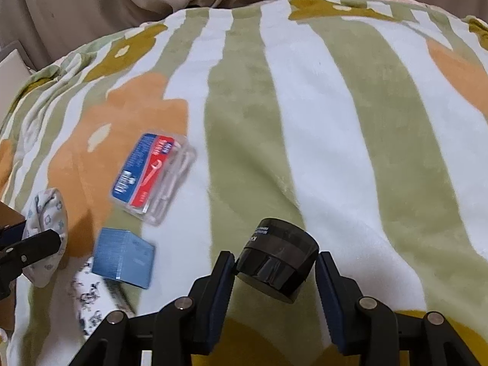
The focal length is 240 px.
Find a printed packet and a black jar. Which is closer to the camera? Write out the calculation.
Printed packet: pixel (90, 301), depth ≈ 12.6 cm
Black jar: pixel (279, 257), depth ≈ 10.2 cm
Compare the depths: 10.2 < 12.6
Closer to the camera: black jar
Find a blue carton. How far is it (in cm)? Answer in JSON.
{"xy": [124, 257], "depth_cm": 13.4}
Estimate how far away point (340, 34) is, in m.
0.216
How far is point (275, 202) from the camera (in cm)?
17.4
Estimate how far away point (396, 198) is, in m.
0.166
